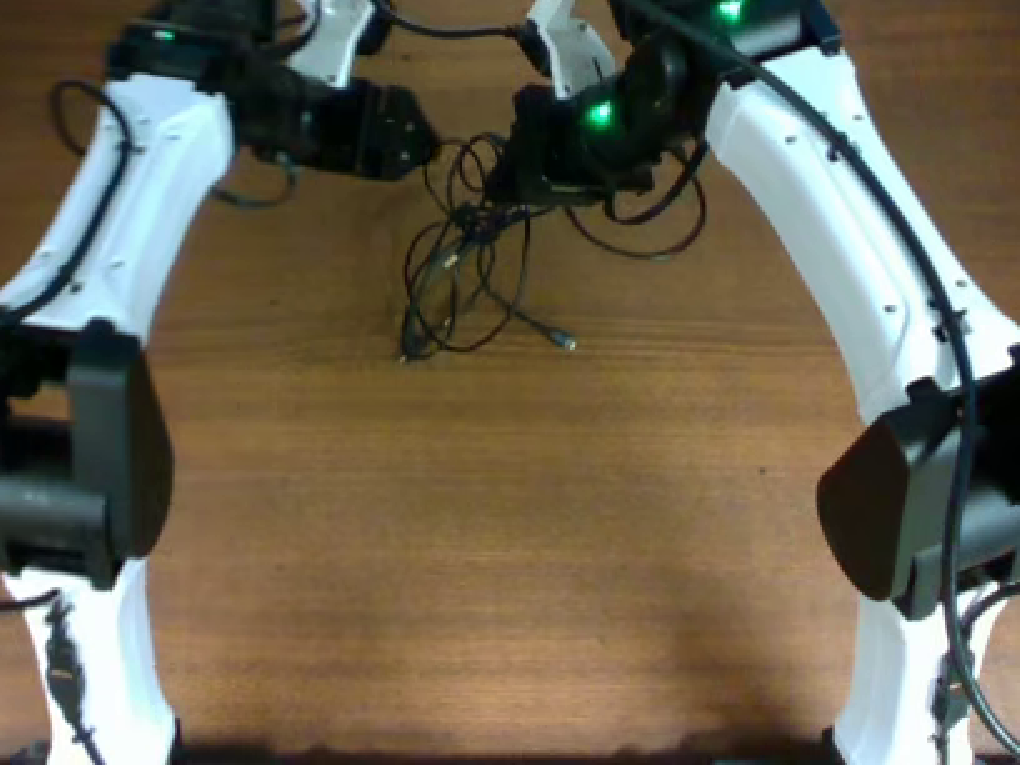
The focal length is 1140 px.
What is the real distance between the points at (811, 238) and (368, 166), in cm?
33.8
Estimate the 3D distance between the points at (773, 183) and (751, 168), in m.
0.02
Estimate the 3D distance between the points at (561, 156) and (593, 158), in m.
0.02
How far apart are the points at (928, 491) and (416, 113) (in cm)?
45.2
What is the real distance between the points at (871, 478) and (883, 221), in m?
0.11
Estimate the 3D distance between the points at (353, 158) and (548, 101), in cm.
14.3
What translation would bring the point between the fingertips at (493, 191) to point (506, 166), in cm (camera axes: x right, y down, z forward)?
0.7, -1.5, -2.3
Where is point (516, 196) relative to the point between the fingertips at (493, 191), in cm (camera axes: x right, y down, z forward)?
1.3, 0.7, -3.2
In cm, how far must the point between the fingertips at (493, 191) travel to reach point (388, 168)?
7.6
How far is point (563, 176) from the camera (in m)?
0.70
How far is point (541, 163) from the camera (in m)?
0.69
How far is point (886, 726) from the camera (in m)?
0.63
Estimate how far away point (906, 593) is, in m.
0.52
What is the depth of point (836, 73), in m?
0.55
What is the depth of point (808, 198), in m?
0.52
